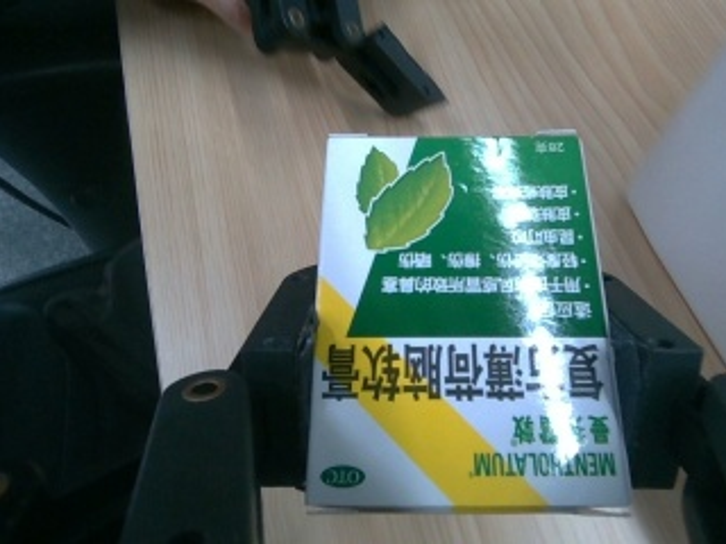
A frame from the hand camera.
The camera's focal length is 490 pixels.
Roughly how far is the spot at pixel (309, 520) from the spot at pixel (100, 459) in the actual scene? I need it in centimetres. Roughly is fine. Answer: 13 centimetres
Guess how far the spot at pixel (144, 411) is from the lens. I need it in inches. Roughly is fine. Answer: 10 inches
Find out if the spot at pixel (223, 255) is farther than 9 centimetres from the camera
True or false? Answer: true
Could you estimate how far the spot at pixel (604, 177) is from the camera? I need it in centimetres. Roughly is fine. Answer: 20 centimetres
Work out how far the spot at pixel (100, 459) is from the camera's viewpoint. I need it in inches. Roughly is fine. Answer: 9 inches
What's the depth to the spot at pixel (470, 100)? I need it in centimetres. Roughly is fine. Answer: 22 centimetres
